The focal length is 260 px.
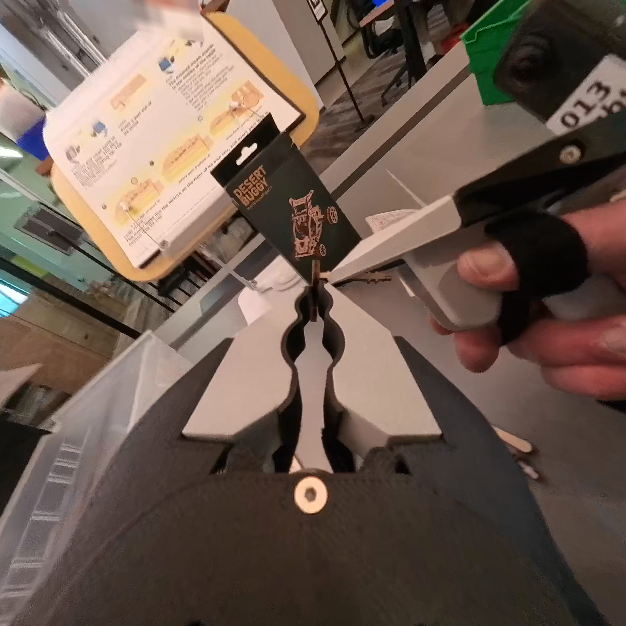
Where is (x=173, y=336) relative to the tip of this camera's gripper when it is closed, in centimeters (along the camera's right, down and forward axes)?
(-31.9, 7.0, 44.8)

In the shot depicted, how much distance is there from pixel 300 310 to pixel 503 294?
0.092 meters

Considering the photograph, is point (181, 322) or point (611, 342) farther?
point (181, 322)

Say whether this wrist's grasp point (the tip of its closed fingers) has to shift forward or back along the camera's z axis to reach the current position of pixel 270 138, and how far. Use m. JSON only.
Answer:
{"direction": "forward", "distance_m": 0.150}

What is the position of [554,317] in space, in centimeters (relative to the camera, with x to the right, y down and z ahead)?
(11.5, 0.2, 12.5)

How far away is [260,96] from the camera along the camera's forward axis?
13.31 inches

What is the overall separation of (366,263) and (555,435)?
167mm

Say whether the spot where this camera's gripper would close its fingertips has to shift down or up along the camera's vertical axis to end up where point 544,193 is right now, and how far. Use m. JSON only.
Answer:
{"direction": "up", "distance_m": 0.031}

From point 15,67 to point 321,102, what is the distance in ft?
11.901

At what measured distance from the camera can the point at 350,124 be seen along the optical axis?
3110 millimetres

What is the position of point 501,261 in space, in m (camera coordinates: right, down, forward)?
(0.074, -0.020, 0.104)

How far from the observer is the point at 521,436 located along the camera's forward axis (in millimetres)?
174

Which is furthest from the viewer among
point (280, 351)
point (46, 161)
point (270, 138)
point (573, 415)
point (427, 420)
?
point (46, 161)

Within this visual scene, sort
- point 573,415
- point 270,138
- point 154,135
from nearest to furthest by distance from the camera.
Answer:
point 573,415
point 270,138
point 154,135

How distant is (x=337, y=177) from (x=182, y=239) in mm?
422

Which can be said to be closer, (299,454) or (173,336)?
(299,454)

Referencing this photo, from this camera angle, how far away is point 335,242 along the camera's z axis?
343 millimetres

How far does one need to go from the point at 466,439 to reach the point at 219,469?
5.7 centimetres

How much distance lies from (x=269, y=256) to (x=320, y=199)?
0.266 m

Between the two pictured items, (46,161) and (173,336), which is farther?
(46,161)

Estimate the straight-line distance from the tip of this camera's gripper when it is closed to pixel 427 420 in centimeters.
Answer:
9.9

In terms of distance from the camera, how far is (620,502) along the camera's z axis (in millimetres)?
137

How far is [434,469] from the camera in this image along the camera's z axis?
5.7 cm

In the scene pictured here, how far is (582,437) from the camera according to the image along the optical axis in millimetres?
158

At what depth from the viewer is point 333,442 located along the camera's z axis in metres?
0.242

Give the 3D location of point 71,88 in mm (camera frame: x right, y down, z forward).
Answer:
(-2778, -2587, 3027)

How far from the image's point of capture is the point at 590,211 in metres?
0.097
